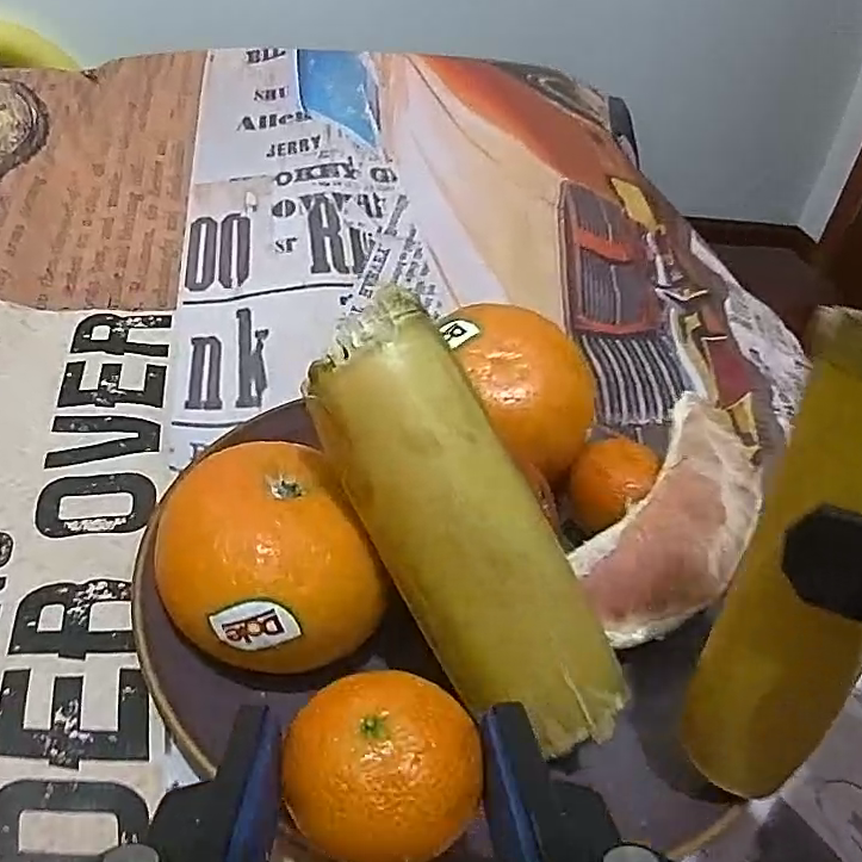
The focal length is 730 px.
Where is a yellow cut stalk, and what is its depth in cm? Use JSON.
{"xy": [459, 531], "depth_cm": 15.7}
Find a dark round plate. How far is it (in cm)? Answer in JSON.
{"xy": [658, 800], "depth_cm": 16.8}
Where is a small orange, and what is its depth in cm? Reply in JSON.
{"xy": [380, 751], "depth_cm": 10.8}
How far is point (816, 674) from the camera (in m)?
0.13
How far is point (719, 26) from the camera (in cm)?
121.9
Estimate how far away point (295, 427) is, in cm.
25.2
